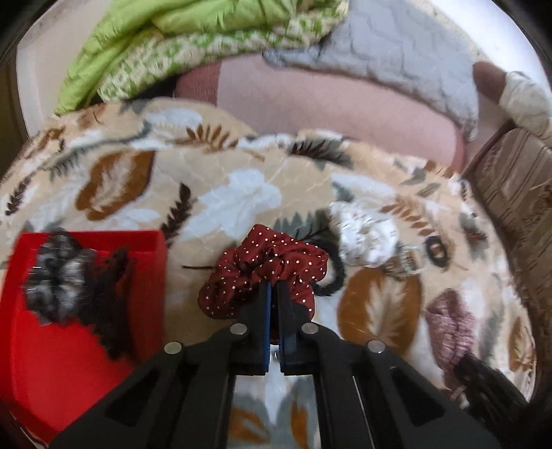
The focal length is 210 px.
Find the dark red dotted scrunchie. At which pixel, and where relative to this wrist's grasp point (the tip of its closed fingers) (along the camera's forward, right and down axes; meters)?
(272,262), offset (0.000, -0.001, -0.016)

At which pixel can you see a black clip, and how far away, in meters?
(110,296), 0.132 meters

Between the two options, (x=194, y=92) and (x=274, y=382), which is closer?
(x=274, y=382)

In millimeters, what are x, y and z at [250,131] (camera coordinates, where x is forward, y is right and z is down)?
(349, -43, -179)

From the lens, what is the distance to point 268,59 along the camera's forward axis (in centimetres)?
29.8

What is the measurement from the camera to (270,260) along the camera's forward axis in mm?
132

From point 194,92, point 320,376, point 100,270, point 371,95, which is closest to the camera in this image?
point 320,376

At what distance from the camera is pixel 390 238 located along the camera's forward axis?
21.5 centimetres

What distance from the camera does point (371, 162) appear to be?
0.35 m

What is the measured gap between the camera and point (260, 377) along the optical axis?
0.15m

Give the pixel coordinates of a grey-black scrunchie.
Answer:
[58,280]

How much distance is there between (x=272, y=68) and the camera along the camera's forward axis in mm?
306

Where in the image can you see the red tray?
(69, 362)

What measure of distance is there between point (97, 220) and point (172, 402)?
260mm

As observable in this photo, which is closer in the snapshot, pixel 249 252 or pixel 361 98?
pixel 249 252

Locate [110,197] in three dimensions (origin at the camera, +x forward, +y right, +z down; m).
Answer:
(0.229, -0.229, -0.049)

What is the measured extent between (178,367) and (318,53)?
1.521 feet

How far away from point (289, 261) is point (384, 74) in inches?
17.81

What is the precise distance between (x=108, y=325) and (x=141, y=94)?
44.5 centimetres

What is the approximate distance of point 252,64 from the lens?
0.984 feet

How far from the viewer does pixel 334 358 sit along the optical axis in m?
0.06
